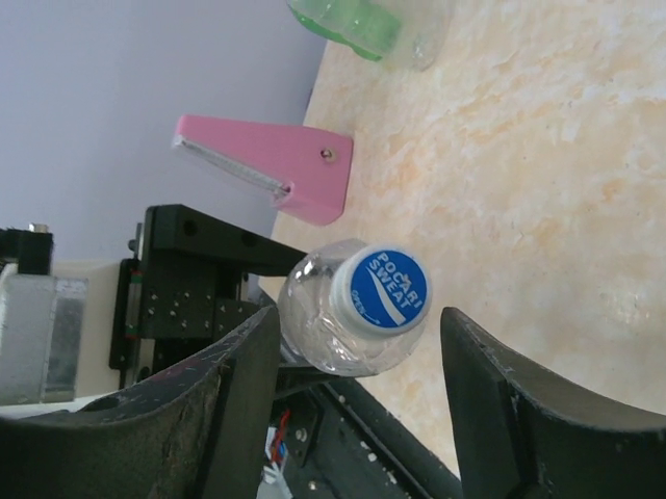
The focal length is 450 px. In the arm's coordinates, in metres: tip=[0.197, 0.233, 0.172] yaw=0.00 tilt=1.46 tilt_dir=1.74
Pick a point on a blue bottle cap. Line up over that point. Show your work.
Blue bottle cap: at (380, 288)
Where the gripper would land: (360, 314)
Gap right in the image ≈ 0.016 m
Gap up in the image ≈ 0.002 m
Image right, in the arm's axes = (cos(yaw), sin(yaw)) = (cos(0.00), sin(0.00)) = (1.000, 0.000)
Image up, in the arm's axes = (-sin(yaw), cos(yaw)) = (0.000, 1.000)
Move = gap right * image right + gap up * image up = 0.016 * (1.000, 0.000) + 0.002 * (0.000, 1.000) = (0.016, 0.002) m
New position = tip + move = (0.197, 0.233) + (0.016, 0.002) = (0.213, 0.235) m
Length of the move = sqrt(0.016^2 + 0.002^2) = 0.016 m
Lined up before the move (within 0.02 m)? 0.016 < 0.02, so yes
